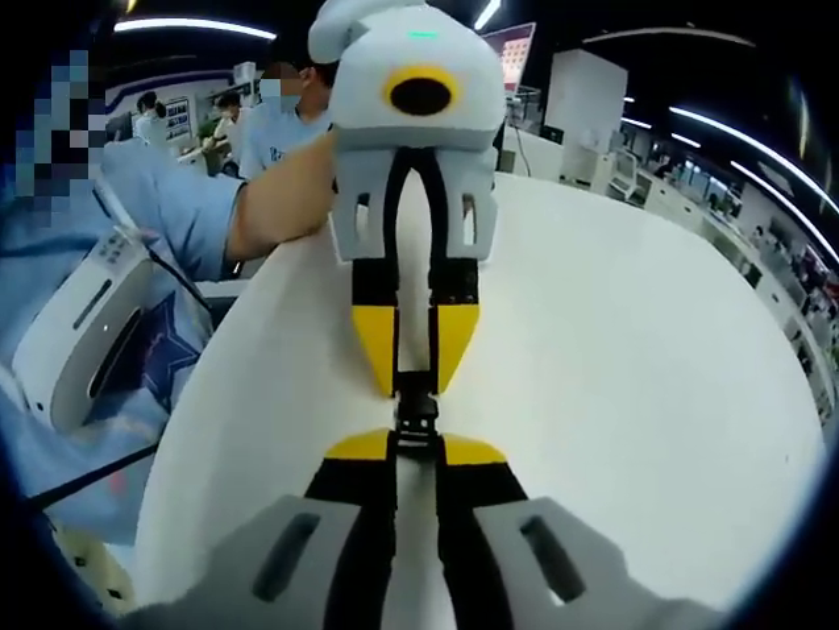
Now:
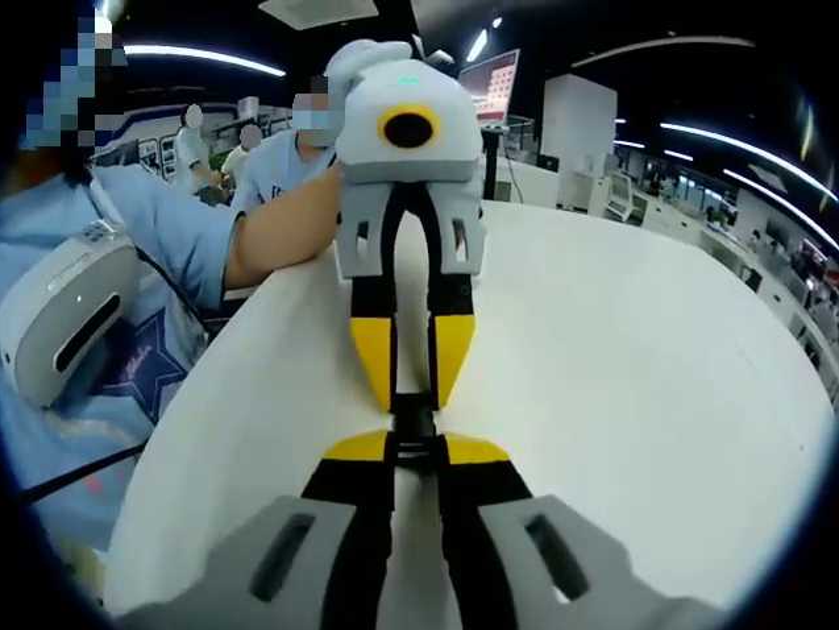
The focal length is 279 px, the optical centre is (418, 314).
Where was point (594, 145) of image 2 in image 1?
[601, 121]
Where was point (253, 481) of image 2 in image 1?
[260, 473]
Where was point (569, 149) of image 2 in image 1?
[575, 122]
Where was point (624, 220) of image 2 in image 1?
[627, 199]
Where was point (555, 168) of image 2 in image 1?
[559, 139]
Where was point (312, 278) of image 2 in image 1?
[314, 254]
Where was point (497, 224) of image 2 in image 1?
[505, 198]
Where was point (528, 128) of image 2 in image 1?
[533, 98]
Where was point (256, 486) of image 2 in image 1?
[263, 479]
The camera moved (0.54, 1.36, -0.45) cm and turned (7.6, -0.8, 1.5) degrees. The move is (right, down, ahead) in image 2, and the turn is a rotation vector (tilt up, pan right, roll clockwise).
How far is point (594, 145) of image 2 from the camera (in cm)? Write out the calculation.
Match in image 1: (601, 121)
Lens distortion: too large to triangulate
Estimated depth: about 360.1 cm
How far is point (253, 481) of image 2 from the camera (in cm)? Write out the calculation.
Match in image 1: (260, 473)
Lens distortion: too large to triangulate
Estimated depth: about 10.1 cm
